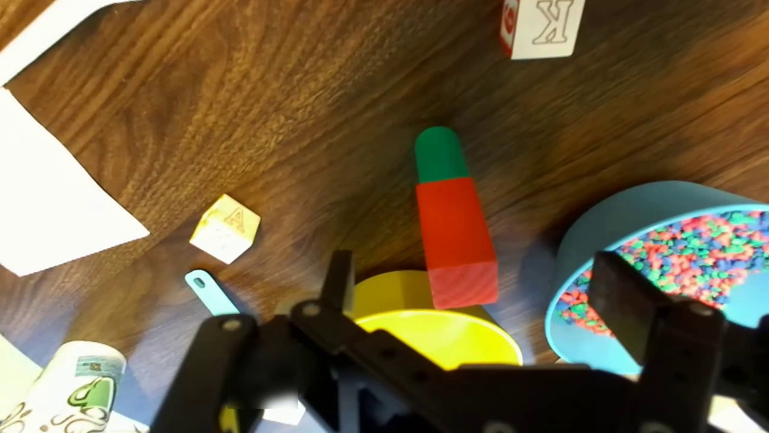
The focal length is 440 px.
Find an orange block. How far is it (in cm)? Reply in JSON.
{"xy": [463, 268], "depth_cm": 18.6}
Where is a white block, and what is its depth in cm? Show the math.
Position in the image: (541, 21)
Opposite edges: (500, 29), (578, 29)
Size in the image = 578 − 500 = 78 px
True size ≈ 3.7 cm
Distance from the camera = focal length × true size / size in the image = 440 × 3.7 / 78 = 20.9 cm
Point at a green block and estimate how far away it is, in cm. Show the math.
Position in the image: (441, 166)
Opposite edges: (416, 156), (461, 150)
Size in the image = √((461 − 416)² + (156 − 150)²) = 45 px
True size ≈ 2.6 cm
Distance from the camera = focal length × true size / size in the image = 440 × 2.6 / 45 = 25.4 cm
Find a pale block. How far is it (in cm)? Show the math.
Position in the image: (228, 226)
Opposite edges: (212, 255), (241, 205)
Size in the image = √((241 − 212)² + (255 − 205)²) = 58 px
True size ≈ 4.0 cm
Distance from the camera = focal length × true size / size in the image = 440 × 4.0 / 58 = 30.3 cm
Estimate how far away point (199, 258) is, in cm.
34.6
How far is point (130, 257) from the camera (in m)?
0.343
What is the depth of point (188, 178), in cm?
29.5
